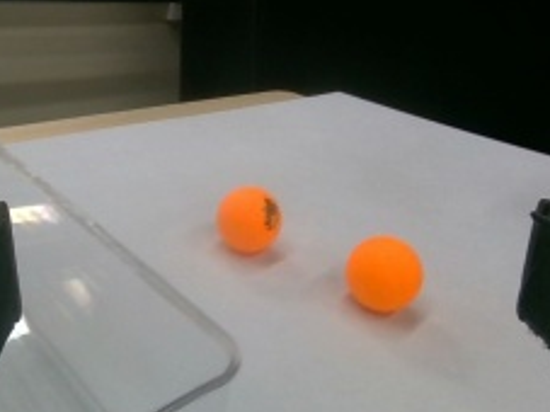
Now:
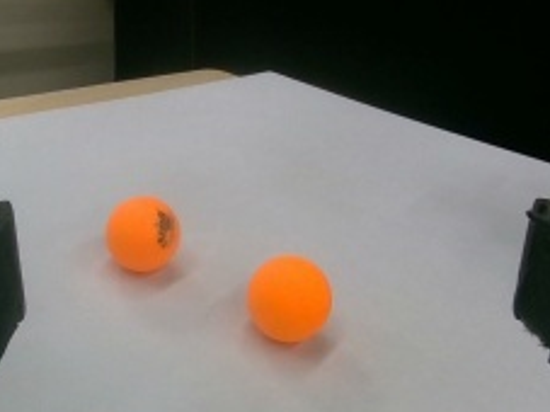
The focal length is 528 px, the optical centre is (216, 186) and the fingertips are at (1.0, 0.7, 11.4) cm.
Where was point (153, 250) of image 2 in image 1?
[261, 232]
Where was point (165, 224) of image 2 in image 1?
[271, 209]
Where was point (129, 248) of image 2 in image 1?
[239, 230]
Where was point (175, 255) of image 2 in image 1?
[277, 239]
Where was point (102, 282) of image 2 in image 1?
[213, 260]
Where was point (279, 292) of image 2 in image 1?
[376, 266]
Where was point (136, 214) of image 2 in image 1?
[245, 200]
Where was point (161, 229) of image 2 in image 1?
[267, 213]
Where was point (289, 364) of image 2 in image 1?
[385, 331]
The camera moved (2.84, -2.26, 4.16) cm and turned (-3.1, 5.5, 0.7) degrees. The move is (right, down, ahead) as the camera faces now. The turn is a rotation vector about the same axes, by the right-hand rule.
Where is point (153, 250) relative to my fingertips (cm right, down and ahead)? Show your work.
Same point in image 1: (261, 232)
Lens distortion: small
With the camera's turn undone = (261, 232) rotated by (3.1, -5.5, -0.7) degrees = (211, 203)
Shift in x = 211 - 153 = 58 px
Pixels from centre = 211 - 216 = -5 px
Depth = (focal length * move right - pixels from centre * move ahead) / shift = (528 * 2.84 - (-5) * 4.16) / 58 = (1499.52 - (-20.8)) / 58 = 1520.32 / 58 = 26.2 cm
Right of the camera = (x - centre x) * depth / focal length = (153 - 216) * 26.2 / 528 = -3.1 cm
Down from the camera = (y - centre y) * depth / focal length = (250 - 186) * 26.2 / 528 = 3.2 cm
From the fingertips = (right, down, depth) - fingertips = (-3.1, 3.2, 26.2) - (1.0, 0.7, 11.4) = (-4.1, 2.5, 14.8) cm
Between the fingers? no
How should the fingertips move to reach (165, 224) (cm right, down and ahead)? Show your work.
Same point in image 1: (271, 209)
Lens distortion: small
With the camera's turn undone = (271, 209) rotated by (3.1, -5.5, -0.7) degrees = (220, 180)
Shift in x = 220 - 165 = 55 px
Pixels from centre = 220 - 216 = 4 px
Depth = (focal length * move right - pixels from centre * move ahead) / shift = (528 * 2.84 - 4 * 4.16) / 55 = (1499.52 - 16.64) / 55 = 1482.88 / 55 = 27.0 cm
Right of the camera = (x - centre x) * depth / focal length = (165 - 216) * 27.0 / 528 = -2.6 cm
Down from the camera = (y - centre y) * depth / focal length = (224 - 186) * 27.0 / 528 = 1.9 cm
From the fingertips = (right, down, depth) - fingertips = (-2.6, 1.9, 27.0) - (1.0, 0.7, 11.4) = (-3.6, 1.2, 15.6) cm
Between the fingers? no
